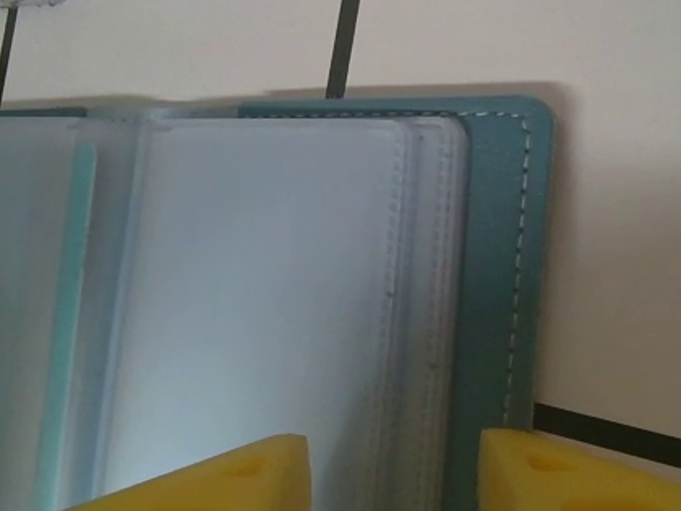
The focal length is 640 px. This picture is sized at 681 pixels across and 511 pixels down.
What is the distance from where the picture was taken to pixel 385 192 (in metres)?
0.098

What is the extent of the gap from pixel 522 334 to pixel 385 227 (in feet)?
0.085

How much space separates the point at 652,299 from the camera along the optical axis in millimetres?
89

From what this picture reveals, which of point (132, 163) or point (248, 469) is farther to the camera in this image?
point (132, 163)

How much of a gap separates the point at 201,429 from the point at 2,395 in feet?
0.186

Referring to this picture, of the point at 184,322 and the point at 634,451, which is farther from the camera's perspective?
the point at 184,322

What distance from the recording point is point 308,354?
0.341 feet

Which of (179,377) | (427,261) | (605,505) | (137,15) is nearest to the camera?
(605,505)

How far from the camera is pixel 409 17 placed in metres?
0.110

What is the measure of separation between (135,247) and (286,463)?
6.1 centimetres

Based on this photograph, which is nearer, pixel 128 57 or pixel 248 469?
pixel 248 469

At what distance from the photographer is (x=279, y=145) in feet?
0.357

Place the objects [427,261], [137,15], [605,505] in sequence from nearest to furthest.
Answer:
[605,505] → [427,261] → [137,15]

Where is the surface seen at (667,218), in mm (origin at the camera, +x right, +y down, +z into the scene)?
(47, -5, 88)

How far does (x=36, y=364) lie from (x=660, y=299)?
0.397ft

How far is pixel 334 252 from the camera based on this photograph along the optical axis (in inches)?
4.02

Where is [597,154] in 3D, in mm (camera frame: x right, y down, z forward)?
(38, -15, 93)

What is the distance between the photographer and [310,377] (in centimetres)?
10.4

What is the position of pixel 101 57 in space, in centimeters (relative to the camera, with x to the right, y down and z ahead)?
(-5.5, -4.5, 14.8)

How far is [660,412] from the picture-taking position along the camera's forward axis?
3.44 inches

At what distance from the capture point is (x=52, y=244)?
13.8cm

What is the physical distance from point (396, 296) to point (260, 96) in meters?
0.052
